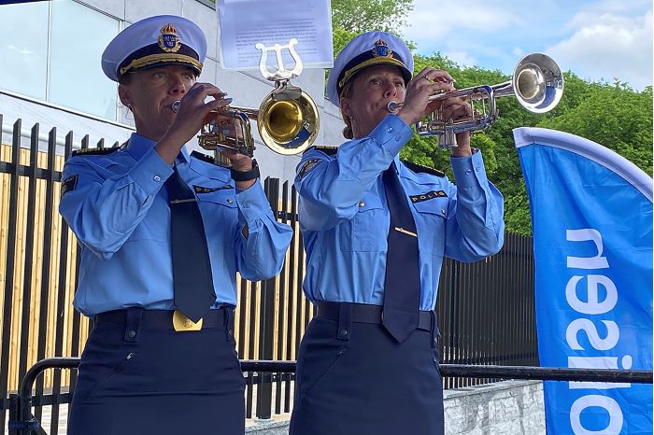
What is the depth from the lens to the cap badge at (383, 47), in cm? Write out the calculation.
Opposite edges: (372, 51), (391, 51)
Physical span across the view ≈ 6.1 cm
Apparent span = 391 − 372 = 19 px
Focal length ≈ 960 px
Distance = focal length × physical span ÷ apparent span = 960 × 6.1 ÷ 19 = 308.2 cm
